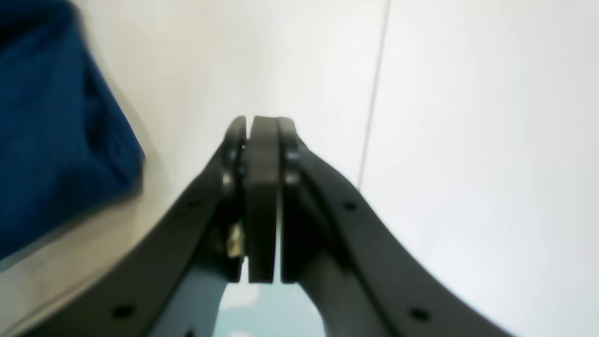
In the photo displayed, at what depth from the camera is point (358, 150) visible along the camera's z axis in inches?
8.75

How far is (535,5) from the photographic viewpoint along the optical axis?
0.682ft

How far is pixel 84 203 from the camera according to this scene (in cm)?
24.6

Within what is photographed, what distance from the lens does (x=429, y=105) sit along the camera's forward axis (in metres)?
0.217

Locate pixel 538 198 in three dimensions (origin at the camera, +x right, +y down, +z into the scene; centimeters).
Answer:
(12.8, 1.6, 21.4)

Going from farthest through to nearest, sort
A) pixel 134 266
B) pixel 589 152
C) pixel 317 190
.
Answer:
pixel 589 152 > pixel 317 190 > pixel 134 266

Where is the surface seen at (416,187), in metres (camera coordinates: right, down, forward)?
(0.065, 0.011, 0.220)

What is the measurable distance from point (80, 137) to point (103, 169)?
0.084ft

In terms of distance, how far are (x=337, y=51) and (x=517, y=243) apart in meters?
0.146

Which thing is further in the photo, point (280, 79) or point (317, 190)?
point (280, 79)

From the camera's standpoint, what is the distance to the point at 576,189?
21.2cm

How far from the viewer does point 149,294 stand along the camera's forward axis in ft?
0.190

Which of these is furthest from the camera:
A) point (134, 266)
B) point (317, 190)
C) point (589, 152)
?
point (589, 152)

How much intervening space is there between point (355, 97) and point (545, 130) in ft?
0.329

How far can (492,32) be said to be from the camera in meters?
0.211

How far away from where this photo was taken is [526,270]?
8.54 inches

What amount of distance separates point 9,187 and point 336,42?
243 mm

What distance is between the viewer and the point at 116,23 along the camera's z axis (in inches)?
9.27

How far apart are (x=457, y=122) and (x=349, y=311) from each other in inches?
6.76

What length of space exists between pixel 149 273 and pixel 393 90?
0.604ft

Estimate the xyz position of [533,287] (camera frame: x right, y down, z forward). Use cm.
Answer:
(12.8, 6.6, 21.7)

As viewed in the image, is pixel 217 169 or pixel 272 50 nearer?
pixel 217 169

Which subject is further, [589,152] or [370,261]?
[589,152]
